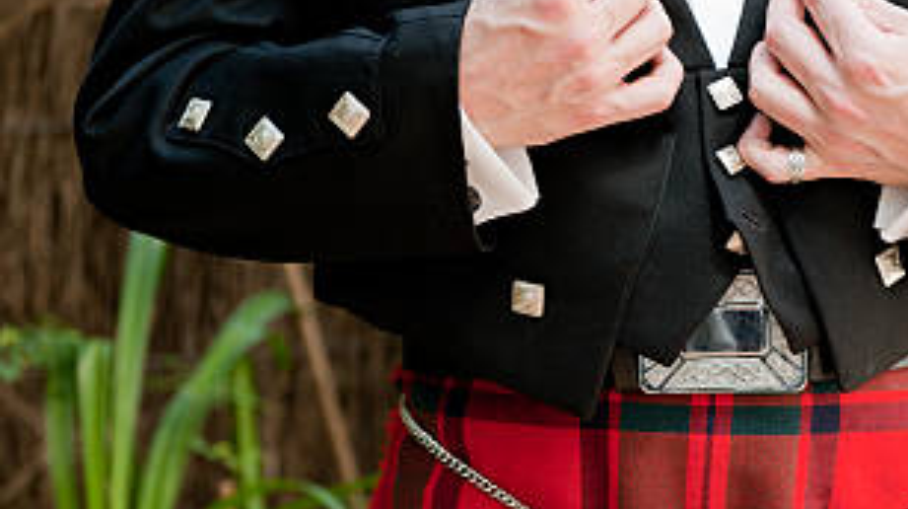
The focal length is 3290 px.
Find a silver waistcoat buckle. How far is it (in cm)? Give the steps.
Position in the image: (732, 350)
Opposite edges: (640, 377), (785, 332)
Size in pixels = sqrt((785 - 640)^2 + (377 - 332)^2) = 152 px
Physical size ≈ 9.3 cm
Distance from the camera = focal length * physical size / size in pixels = 3290 * 9.3 / 152 = 201.3 cm
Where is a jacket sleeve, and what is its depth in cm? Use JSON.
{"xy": [241, 36], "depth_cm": 208.1}
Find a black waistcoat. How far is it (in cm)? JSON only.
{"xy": [705, 125], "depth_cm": 201.2}
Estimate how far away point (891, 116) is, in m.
1.957
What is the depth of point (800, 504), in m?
2.053
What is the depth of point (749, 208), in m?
2.005
